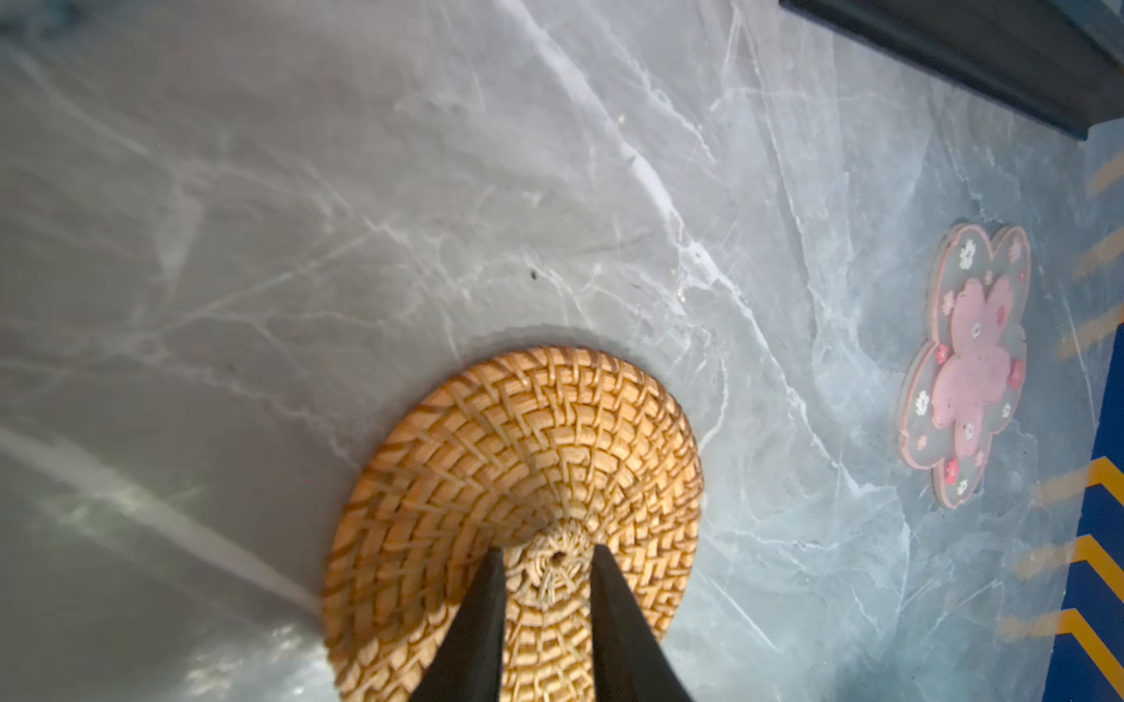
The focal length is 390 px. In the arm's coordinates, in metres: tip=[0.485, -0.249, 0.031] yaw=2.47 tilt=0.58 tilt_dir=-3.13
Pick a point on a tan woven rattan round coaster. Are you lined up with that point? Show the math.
Tan woven rattan round coaster: pixel (523, 463)
Going straight down, the gripper lands at: (531, 553)
Error right in the image ≈ -0.002 m
Error up in the image ≈ 0.023 m
Image right, in the arm's axes = (cos(yaw), sin(yaw)) = (cos(2.47), sin(2.47)) = (-0.783, 0.622)
Image up, in the arm's axes = (-sin(yaw), cos(yaw)) = (-0.622, -0.783)
Move = error right × image right + error up × image up = -0.002 × (-0.783, 0.622) + 0.023 × (-0.622, -0.783) = (-0.013, -0.019) m
Goal = tip + move = (0.485, -0.249) + (-0.013, -0.019) = (0.472, -0.268) m
Distance to move = √((-0.013)² + (-0.019)²) = 0.023 m
Lined up (within 0.02 m)? 0.023 ≥ 0.02, so no
